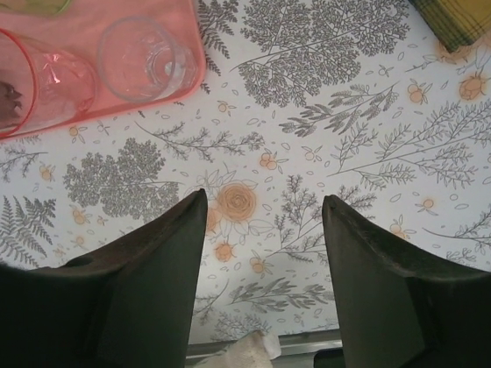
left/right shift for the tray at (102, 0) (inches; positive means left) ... 6.2
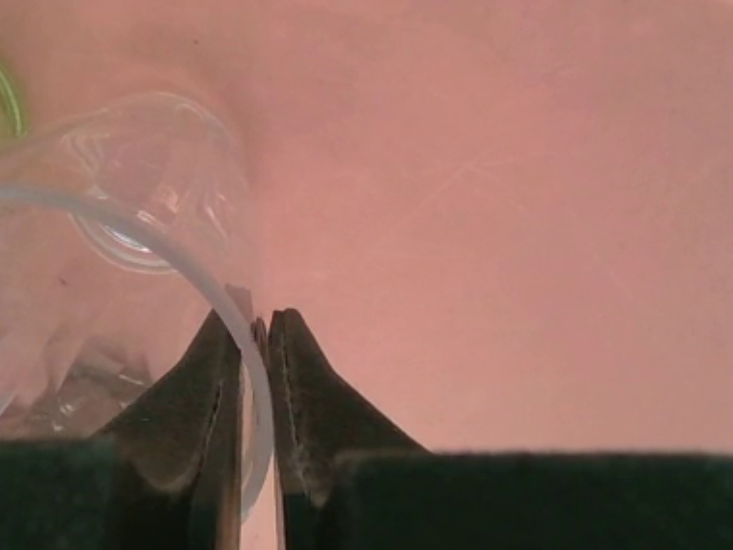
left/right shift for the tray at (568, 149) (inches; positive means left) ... -3.7
